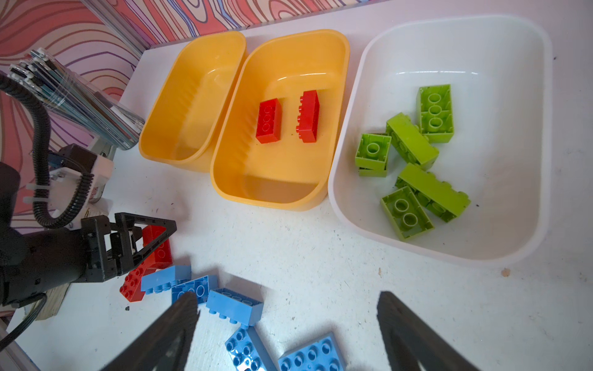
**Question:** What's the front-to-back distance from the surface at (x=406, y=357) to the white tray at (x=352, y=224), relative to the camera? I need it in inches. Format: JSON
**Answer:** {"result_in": 4.6}

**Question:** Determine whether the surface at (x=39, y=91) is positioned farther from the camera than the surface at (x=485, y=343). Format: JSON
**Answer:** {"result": true}

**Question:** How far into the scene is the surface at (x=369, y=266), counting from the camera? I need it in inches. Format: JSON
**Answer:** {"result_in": 9.4}

